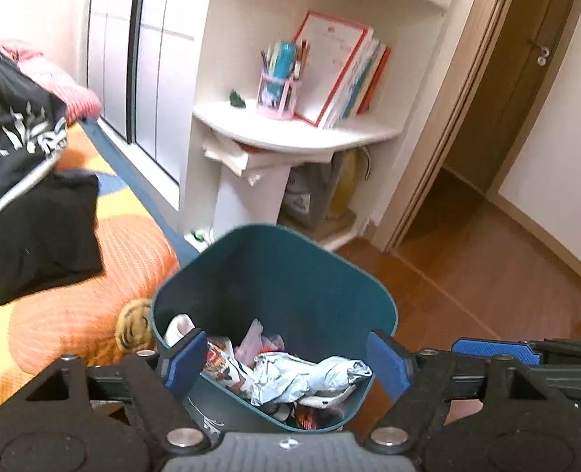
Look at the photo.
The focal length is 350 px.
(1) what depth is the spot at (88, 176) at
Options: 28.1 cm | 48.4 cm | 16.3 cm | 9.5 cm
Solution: 48.4 cm
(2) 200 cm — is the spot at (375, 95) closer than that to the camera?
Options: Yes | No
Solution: Yes
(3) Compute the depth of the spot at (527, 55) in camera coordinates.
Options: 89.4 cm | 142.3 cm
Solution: 142.3 cm
